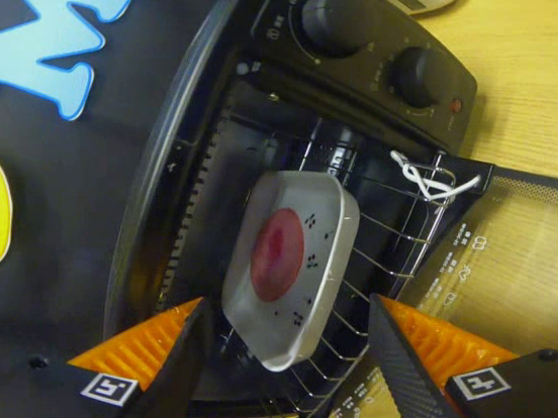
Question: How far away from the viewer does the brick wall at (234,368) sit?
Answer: I'd need a view that shows the brick wall, and this one doesn't.

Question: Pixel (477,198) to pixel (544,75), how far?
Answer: Straight line: 12.0 centimeters.

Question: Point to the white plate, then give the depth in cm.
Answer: (290,266), 21.2 centimeters

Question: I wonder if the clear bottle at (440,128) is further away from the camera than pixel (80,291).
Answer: I can't answer that: there isn't a clear bottle in the photo.

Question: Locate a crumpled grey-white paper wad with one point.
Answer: I can't answer that: there isn't a crumpled grey-white paper wad in the photo.

